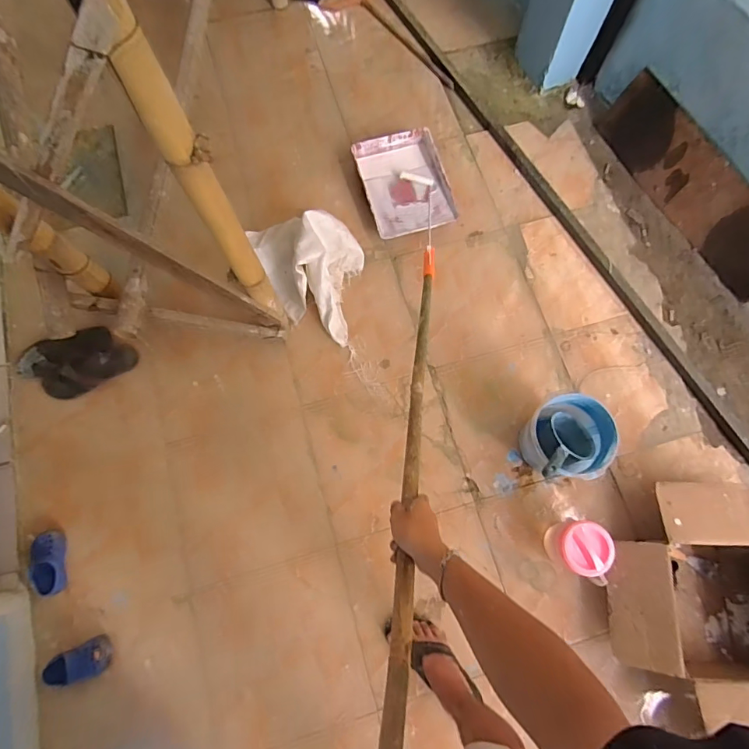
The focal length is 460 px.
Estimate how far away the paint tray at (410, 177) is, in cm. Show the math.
Opposite edges: (390, 134), (420, 231)
Real size across the line of sight ≈ 35.3 cm
Size in pixels = √((420 − 390)² + (231 − 134)²) = 102 px
Depth = focal length × real size / size in pixels = 460 × 35.3 / 102 = 159.2 cm
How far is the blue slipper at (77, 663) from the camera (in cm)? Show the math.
Opposite edges: (43, 682), (113, 648)
Real size across the line of sight ≈ 19.6 cm
Size in pixels = √((113 − 43)² + (682 − 648)²) = 78 px
Depth = focal length × real size / size in pixels = 460 × 19.6 / 78 = 115.6 cm
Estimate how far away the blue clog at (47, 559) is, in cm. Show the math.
Opposite edges: (47, 530), (48, 596)
Real size across the line of sight ≈ 17.7 cm
Size in pixels = √((48 − 47)² + (596 − 530)²) = 66 px
Depth = focal length × real size / size in pixels = 460 × 17.7 / 66 = 123.4 cm
